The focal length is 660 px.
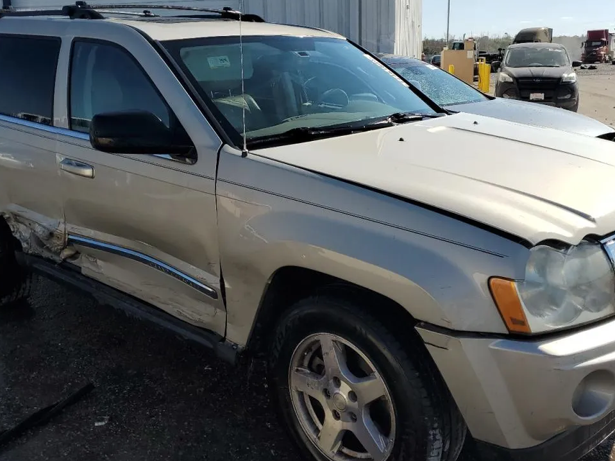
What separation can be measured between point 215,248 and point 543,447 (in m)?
1.45

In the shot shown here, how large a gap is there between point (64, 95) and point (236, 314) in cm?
163

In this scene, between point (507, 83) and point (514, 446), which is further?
point (507, 83)

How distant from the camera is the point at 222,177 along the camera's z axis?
8.68 feet

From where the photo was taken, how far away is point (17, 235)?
4.06m

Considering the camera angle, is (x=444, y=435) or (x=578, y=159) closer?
(x=444, y=435)

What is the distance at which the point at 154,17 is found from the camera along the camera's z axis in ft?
12.2

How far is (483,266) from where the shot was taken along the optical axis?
2.00 metres

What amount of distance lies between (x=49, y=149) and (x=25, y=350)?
4.14 ft

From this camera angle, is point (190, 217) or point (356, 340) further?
point (190, 217)

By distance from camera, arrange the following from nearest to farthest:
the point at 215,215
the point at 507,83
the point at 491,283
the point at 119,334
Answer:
1. the point at 491,283
2. the point at 215,215
3. the point at 119,334
4. the point at 507,83

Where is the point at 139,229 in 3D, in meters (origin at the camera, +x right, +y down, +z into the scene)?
(-0.78, -0.01, 3.06)

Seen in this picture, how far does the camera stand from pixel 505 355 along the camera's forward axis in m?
1.97

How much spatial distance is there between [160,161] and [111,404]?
4.22 feet

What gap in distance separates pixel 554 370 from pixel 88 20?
113 inches

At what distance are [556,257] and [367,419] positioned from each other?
91cm

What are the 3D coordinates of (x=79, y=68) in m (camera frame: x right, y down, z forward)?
(-1.19, -0.85, 3.47)

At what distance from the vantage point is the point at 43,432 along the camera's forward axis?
10.1ft

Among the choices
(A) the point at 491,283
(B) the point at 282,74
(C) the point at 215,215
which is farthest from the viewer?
(B) the point at 282,74

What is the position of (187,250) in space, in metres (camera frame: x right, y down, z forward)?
(-0.52, 0.09, 2.86)

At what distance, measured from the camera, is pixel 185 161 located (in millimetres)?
2788

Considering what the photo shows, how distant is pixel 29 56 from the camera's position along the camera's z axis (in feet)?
12.6

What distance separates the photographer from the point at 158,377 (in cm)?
357
